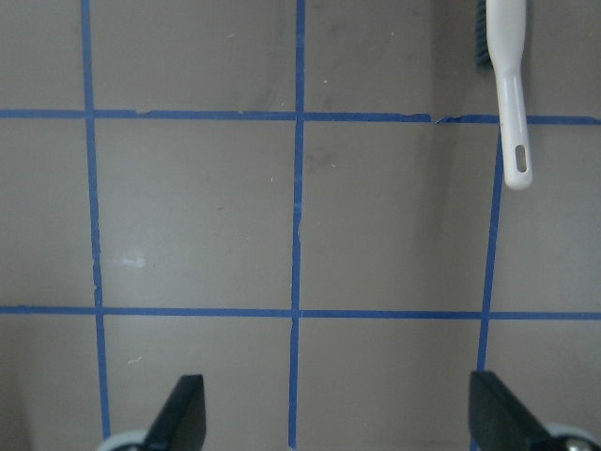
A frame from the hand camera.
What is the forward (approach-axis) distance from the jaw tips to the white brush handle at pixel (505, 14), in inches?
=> 12.1 in
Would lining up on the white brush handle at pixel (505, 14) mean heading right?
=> yes
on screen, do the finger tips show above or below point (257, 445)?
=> above
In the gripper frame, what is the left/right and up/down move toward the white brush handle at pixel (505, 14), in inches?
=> 7.5 in right, 9.5 in up
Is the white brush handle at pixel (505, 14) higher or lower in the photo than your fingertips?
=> higher
